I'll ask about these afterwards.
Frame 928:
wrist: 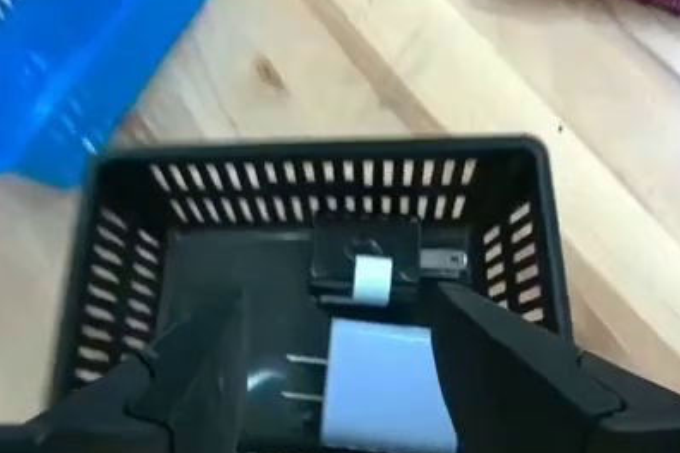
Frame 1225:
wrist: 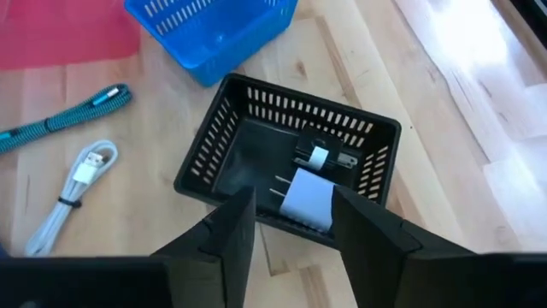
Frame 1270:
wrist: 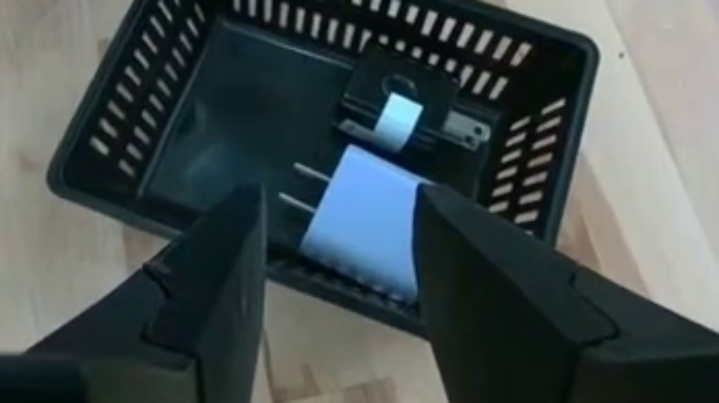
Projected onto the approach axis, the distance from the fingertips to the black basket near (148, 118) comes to 139 mm.
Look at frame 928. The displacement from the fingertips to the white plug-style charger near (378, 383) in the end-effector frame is 15 mm to the right, 60 mm down and 56 mm forward.
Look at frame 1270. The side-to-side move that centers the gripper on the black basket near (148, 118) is 64 mm to the left.
